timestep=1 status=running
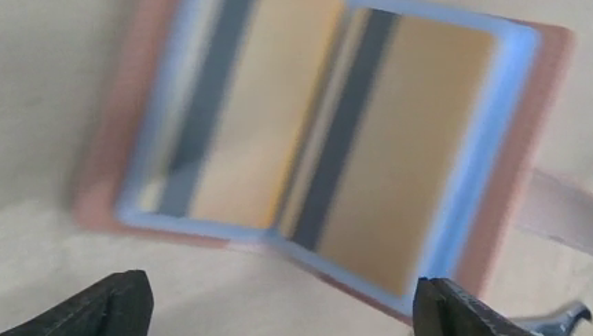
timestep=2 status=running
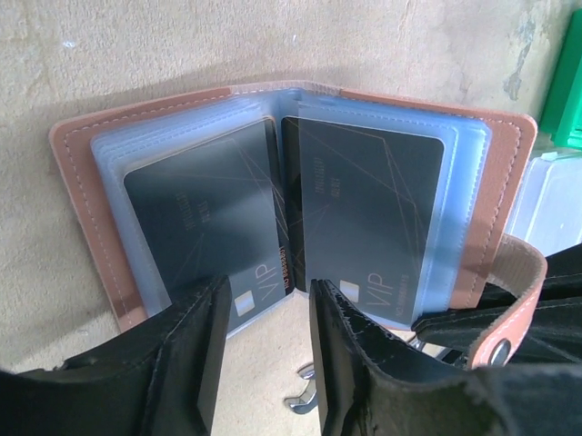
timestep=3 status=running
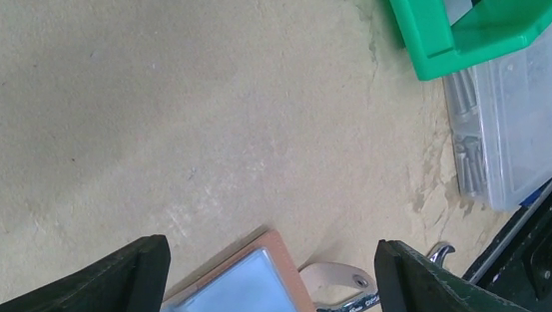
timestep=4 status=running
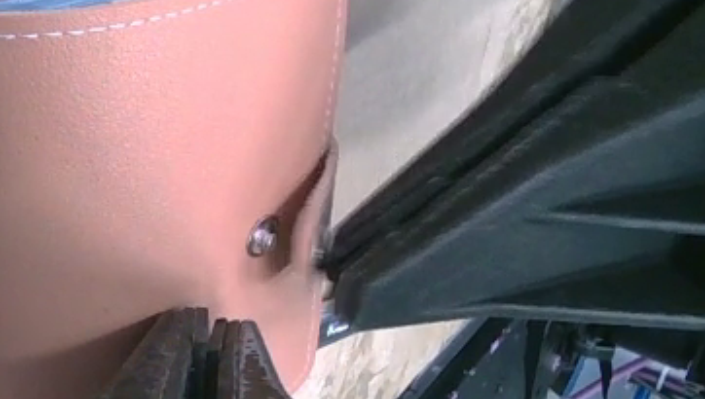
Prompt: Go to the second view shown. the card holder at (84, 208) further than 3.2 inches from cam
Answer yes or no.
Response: Yes

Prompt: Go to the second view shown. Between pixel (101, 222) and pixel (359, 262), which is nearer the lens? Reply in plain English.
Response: Pixel (101, 222), it seems.

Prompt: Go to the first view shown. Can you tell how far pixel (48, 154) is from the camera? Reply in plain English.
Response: It's 7.0 inches away.

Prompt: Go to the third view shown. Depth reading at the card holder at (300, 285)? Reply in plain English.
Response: The depth is 10.9 inches.

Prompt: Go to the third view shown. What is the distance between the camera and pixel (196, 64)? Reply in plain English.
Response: I'd say 9.2 inches.

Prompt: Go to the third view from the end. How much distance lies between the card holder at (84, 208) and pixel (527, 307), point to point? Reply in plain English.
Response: Just about 5.3 inches.

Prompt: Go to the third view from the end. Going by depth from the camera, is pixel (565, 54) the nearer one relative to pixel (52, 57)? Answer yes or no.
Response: No

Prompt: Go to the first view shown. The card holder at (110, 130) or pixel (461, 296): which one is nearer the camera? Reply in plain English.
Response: That's pixel (461, 296).

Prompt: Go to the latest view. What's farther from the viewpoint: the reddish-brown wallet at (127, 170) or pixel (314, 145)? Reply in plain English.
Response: It's pixel (314, 145).

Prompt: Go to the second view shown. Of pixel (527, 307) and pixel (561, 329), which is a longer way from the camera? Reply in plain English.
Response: It's pixel (561, 329).

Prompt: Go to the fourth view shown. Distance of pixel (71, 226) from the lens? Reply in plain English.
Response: About 4.8 inches from the camera.

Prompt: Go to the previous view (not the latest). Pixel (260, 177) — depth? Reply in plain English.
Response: Roughly 10.4 inches from the viewpoint.

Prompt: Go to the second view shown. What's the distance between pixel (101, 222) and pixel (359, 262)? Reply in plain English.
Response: 3.7 inches or so.

